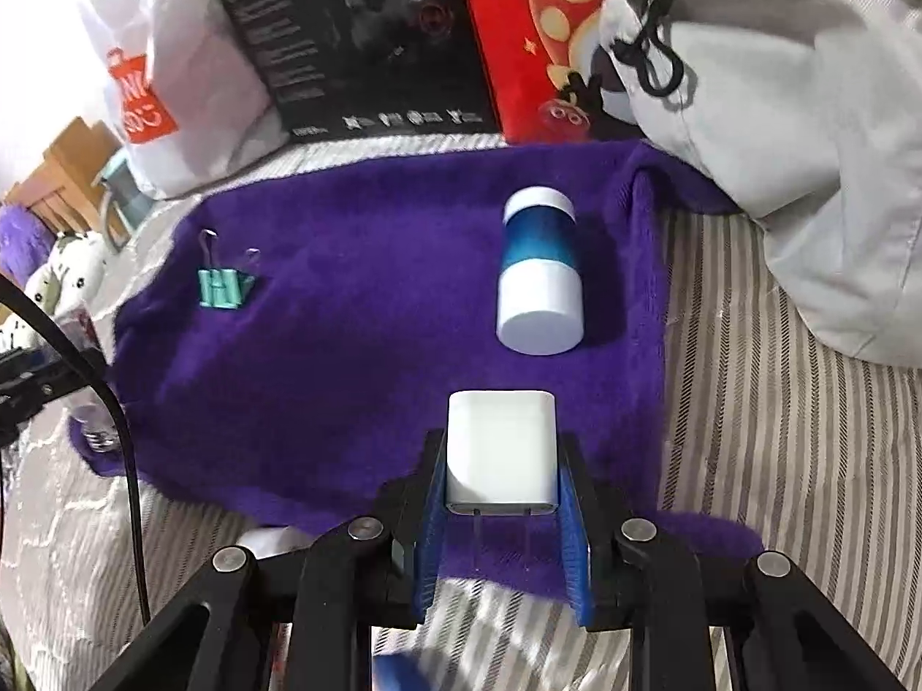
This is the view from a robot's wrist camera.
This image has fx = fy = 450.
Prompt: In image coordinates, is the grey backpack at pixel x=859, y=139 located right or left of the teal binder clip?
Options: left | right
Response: right

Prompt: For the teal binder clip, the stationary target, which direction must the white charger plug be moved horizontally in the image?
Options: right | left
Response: left

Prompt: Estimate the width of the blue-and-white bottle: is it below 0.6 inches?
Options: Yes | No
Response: No

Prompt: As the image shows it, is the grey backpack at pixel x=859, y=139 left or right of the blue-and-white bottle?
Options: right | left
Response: right

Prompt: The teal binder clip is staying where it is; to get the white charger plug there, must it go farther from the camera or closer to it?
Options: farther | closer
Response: farther

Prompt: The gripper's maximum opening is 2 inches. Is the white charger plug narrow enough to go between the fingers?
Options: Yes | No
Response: Yes

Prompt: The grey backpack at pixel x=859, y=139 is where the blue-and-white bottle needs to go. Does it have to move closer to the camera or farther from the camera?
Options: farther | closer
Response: closer

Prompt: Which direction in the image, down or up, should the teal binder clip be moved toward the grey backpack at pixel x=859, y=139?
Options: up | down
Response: up

